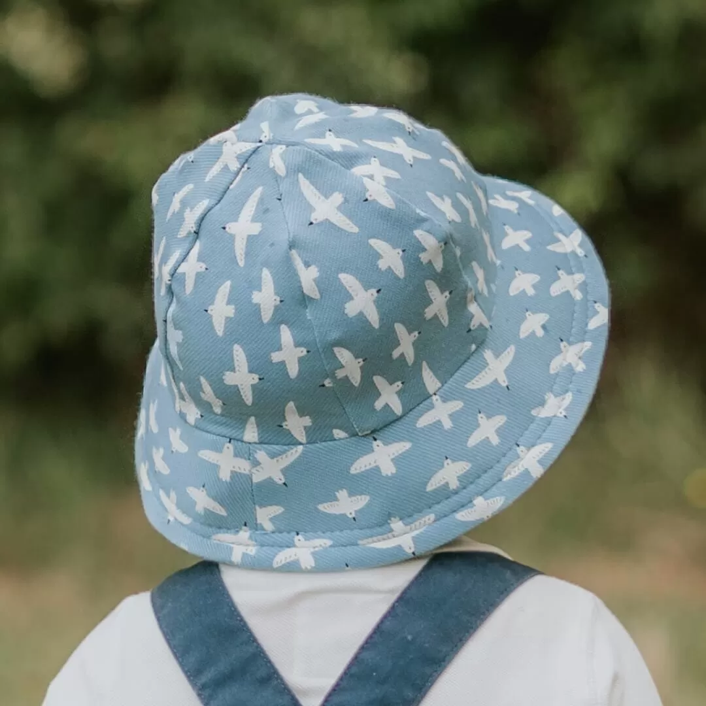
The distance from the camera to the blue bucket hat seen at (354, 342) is 27.8 in.
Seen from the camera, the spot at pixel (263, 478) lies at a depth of 28.9 in.
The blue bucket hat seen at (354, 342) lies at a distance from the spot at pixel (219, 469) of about 3.9 in.
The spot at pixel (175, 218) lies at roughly 29.3 in from the camera.
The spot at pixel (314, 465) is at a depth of 28.7 in.
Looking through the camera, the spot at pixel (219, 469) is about 29.2 in away.
